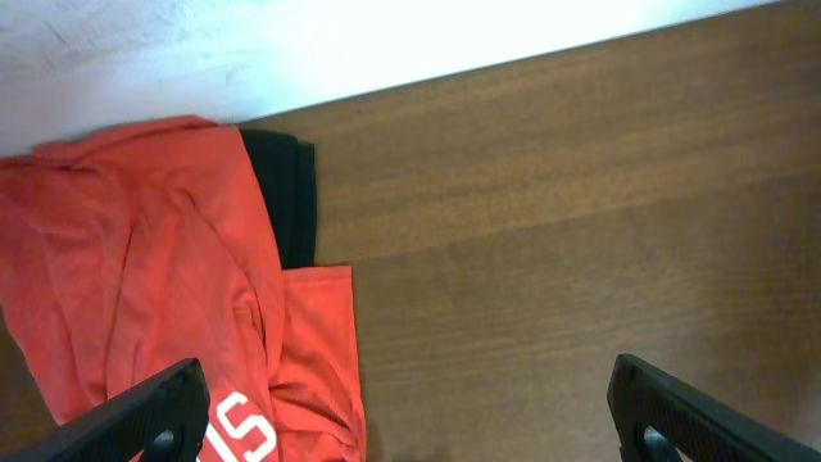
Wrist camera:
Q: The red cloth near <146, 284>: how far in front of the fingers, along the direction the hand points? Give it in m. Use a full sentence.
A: Ignoring sideways offset, the red cloth near <146, 284> is ahead of the fingertips along the tool axis by 0.21 meters.
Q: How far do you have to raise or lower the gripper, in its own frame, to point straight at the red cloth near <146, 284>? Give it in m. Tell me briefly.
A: Go 0.11 meters down.
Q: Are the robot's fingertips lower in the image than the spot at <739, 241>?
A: Yes.
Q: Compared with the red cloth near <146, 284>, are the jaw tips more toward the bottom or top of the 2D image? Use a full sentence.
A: The jaw tips are closer to the bottom edge than the red cloth near <146, 284>.
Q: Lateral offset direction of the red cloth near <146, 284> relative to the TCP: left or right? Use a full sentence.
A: To reach the red cloth near <146, 284>, the hand has to go left.
